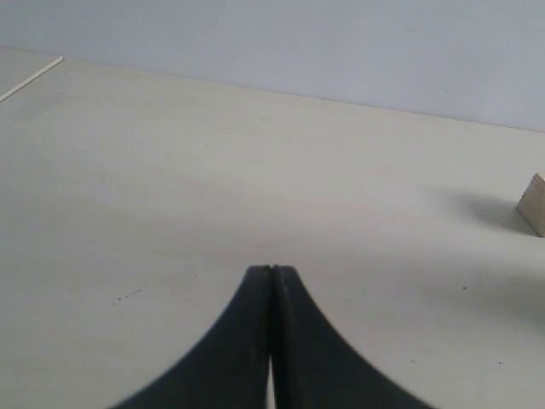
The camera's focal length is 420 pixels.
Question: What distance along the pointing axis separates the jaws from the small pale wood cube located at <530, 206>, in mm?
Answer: 324 millimeters

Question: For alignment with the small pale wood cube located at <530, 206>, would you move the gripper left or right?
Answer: Right

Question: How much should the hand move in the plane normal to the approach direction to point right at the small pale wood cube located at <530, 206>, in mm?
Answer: Right by 282 millimeters, then down by 112 millimeters

